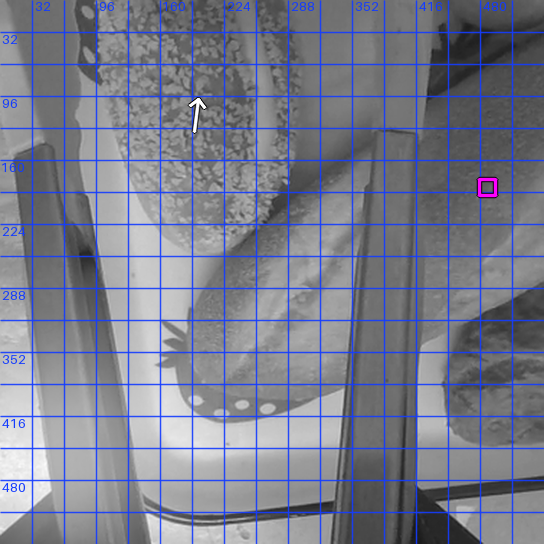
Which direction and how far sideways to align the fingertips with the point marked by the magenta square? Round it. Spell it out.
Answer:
Right: seven centimetres.
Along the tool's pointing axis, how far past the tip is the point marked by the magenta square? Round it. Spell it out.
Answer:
Nine centimetres.
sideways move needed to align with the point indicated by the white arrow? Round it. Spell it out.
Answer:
Left: one centimetre.
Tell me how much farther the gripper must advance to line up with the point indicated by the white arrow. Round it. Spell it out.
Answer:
Ten centimetres.
